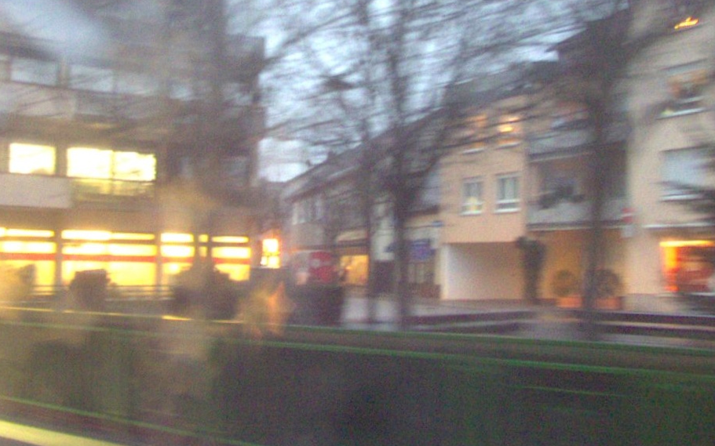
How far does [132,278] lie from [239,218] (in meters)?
4.77

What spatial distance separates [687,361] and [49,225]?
2692 centimetres

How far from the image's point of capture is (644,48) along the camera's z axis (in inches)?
288

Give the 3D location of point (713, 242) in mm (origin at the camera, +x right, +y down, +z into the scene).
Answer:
(5076, 295, 12397)

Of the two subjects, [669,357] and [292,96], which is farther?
[292,96]

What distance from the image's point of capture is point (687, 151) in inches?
1086

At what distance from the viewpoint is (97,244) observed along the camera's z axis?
28.7 metres

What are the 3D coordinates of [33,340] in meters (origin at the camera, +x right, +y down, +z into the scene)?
(-2.98, 1.06, 6.82)

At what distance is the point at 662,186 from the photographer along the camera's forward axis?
2814cm

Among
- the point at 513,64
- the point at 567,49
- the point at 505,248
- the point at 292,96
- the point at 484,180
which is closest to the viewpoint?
the point at 567,49

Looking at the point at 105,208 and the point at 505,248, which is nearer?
the point at 105,208

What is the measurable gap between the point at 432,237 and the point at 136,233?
51.1 feet

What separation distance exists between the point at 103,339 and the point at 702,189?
10004 mm

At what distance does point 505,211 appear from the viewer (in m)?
34.5

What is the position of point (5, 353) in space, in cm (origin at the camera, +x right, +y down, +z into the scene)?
(-336, 122, 705)

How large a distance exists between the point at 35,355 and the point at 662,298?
81.3ft

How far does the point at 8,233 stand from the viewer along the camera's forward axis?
87.6 feet

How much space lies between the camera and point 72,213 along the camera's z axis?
28.2 m

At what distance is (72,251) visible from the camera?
2357cm

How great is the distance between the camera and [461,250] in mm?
37530

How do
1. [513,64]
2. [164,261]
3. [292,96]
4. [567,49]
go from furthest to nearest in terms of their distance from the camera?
1. [164,261]
2. [292,96]
3. [513,64]
4. [567,49]

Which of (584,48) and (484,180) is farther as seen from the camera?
(484,180)

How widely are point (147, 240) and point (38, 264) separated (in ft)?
14.1
